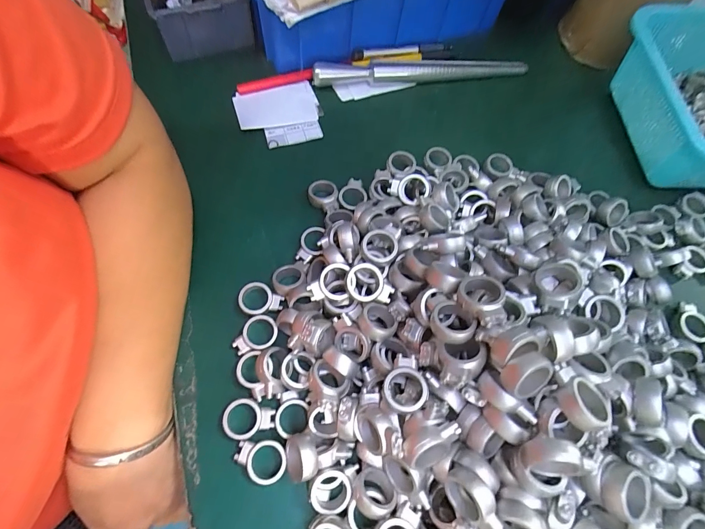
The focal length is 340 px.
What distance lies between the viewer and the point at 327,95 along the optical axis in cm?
37.0

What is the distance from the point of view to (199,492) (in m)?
0.221

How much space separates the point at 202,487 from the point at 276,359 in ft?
0.300

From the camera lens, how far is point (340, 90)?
366mm

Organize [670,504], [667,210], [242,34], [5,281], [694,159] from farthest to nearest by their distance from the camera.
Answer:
[242,34], [667,210], [694,159], [670,504], [5,281]

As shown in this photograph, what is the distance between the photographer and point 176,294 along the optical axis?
23.8 centimetres

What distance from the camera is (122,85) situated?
193 millimetres

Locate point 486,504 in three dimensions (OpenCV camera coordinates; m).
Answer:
(0.068, 0.123, 0.177)

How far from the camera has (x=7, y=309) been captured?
6.10 inches

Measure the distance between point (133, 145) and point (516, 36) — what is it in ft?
1.437

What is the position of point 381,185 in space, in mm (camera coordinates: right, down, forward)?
(26, -71, 311)

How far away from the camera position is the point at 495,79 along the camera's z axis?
0.388 meters

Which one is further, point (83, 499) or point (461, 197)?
point (461, 197)

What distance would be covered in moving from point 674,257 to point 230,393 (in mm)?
379

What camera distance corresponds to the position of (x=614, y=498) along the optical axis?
181 millimetres

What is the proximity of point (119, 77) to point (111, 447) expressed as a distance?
21.6 centimetres

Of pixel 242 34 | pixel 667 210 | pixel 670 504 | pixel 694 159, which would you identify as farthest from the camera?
pixel 242 34

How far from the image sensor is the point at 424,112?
38.3 centimetres

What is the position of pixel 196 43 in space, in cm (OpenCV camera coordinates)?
(-16.2, -22.9, 35.2)

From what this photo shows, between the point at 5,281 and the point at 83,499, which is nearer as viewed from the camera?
the point at 5,281

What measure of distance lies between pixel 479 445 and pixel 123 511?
0.757 feet

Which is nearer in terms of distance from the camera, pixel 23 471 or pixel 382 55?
pixel 23 471

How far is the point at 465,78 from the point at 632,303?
0.276 meters
